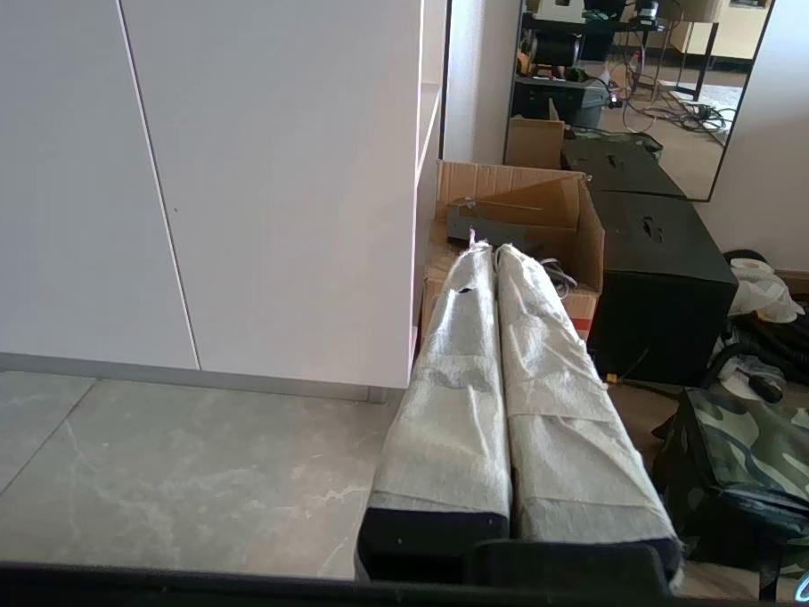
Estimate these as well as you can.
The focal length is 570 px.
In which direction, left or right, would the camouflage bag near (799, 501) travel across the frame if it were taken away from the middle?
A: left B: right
B

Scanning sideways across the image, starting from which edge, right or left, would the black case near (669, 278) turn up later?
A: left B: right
A

